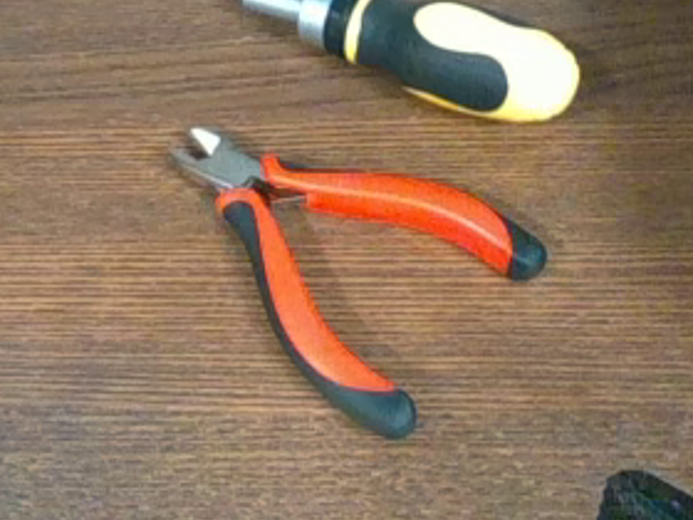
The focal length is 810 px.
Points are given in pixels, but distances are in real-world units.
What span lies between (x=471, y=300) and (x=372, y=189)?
0.133 feet

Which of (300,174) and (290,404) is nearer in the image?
(290,404)

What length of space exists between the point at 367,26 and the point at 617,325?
0.111 meters

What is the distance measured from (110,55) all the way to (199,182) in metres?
0.066

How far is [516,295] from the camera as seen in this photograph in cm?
22.6

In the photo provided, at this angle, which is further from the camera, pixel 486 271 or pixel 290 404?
pixel 486 271

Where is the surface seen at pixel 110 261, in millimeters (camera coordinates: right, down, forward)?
(-69, 0, 228)

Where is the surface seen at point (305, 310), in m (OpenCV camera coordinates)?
(-0.011, 0.013, 0.208)

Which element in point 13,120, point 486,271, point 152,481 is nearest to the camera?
point 152,481

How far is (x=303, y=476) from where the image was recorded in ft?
0.654

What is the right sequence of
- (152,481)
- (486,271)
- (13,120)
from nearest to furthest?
(152,481) < (486,271) < (13,120)

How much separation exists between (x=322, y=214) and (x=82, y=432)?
91 mm

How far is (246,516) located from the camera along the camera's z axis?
194 mm

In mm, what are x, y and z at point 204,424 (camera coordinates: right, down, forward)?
(-37, 42, 205)

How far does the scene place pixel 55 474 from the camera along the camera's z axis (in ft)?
0.647

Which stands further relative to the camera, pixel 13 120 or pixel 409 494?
pixel 13 120

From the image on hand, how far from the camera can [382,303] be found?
0.224m

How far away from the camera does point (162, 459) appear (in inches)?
7.88

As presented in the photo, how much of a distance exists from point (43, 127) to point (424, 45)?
124 mm

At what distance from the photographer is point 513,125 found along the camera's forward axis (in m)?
0.255

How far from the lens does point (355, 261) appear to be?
230 mm

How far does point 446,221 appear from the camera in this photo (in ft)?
0.738

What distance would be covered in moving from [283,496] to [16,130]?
0.148 metres
